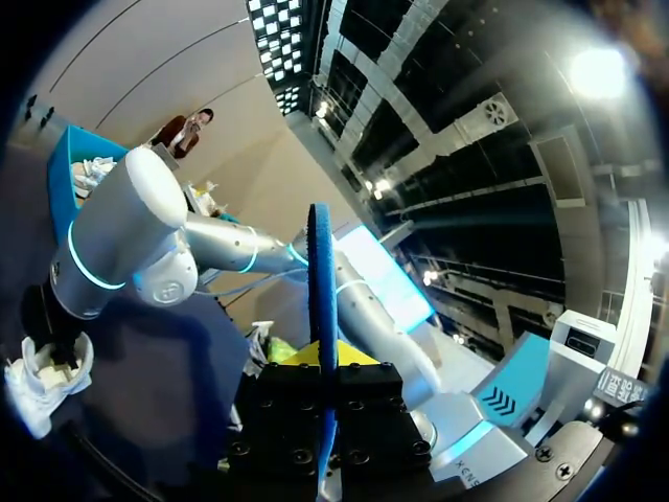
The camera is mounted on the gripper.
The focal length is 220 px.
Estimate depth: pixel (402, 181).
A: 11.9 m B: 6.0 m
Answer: B
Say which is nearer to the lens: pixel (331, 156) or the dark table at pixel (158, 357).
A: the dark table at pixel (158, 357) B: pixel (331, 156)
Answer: A
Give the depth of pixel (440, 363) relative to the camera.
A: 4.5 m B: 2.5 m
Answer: B
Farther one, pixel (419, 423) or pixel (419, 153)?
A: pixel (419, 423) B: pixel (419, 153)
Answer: B
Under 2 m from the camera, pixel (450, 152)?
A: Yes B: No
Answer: B
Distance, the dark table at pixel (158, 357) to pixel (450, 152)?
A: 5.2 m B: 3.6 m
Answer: A
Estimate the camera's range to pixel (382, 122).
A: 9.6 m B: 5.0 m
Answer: B
